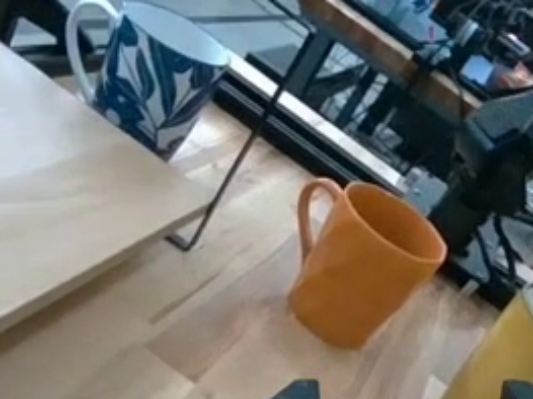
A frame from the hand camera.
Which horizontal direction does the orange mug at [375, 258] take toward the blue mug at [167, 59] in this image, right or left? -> left
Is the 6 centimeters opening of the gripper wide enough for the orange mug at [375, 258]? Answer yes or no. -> no
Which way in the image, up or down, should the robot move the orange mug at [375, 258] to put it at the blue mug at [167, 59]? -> up
